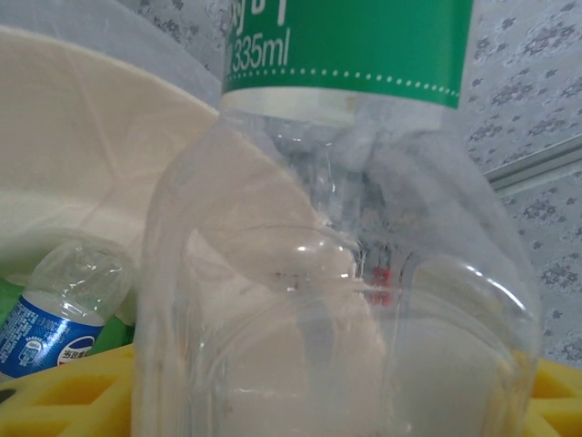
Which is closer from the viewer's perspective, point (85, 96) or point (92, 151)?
point (85, 96)

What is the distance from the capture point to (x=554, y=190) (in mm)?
601

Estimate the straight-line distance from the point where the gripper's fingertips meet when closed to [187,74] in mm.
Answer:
115

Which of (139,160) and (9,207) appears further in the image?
(9,207)

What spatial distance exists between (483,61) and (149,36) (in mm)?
428

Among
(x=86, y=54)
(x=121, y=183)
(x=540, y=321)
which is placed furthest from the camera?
(x=540, y=321)

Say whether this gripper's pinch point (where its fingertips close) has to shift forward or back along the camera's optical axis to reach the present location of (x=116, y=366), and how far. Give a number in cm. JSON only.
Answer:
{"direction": "back", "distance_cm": 2.1}

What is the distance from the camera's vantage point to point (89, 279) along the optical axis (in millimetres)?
244

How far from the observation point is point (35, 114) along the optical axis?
0.143 m

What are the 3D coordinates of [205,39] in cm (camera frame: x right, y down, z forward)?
(-10.1, -20.3, 40.1)

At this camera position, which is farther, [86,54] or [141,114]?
[141,114]

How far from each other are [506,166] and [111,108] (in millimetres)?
678

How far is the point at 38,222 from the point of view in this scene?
0.228m

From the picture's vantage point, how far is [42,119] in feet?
0.480

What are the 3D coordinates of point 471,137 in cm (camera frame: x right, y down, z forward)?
(28.2, -13.1, 56.8)

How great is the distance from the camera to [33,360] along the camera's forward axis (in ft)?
0.724

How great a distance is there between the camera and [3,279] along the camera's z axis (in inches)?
10.63

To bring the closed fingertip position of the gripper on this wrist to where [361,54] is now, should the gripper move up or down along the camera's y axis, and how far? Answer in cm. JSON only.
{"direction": "up", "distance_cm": 6.1}

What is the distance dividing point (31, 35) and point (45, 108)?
0.117 feet

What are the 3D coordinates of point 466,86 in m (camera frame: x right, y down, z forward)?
(0.225, -0.175, 0.467)

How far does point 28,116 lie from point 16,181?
0.056m

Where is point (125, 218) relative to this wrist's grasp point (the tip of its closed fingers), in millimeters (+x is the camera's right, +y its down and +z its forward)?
(-111, -35, 136)

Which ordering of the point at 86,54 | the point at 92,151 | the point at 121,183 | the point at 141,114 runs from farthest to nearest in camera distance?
the point at 121,183, the point at 92,151, the point at 141,114, the point at 86,54

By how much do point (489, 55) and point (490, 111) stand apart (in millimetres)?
111

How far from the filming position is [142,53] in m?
0.133

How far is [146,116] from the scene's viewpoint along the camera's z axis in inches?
5.99

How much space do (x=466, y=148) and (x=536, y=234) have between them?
0.194 m
